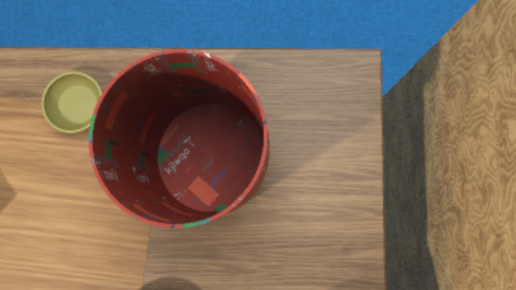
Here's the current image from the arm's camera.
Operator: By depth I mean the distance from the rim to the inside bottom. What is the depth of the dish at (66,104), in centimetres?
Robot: 1.5 centimetres
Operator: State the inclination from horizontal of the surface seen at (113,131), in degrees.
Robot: 90°
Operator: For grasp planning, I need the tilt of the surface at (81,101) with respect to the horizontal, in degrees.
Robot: 0°
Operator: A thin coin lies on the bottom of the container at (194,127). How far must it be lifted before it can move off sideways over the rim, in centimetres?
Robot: 18.8 centimetres
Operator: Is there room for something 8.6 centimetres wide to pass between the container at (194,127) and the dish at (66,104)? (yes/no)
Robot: no
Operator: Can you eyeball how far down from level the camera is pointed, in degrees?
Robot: 84°
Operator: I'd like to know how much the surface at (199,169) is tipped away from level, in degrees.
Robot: 0°
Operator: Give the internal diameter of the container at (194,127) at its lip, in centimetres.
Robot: 11.5 centimetres
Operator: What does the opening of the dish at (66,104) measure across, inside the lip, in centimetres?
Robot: 5.7 centimetres
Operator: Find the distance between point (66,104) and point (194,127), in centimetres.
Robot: 13.3 centimetres
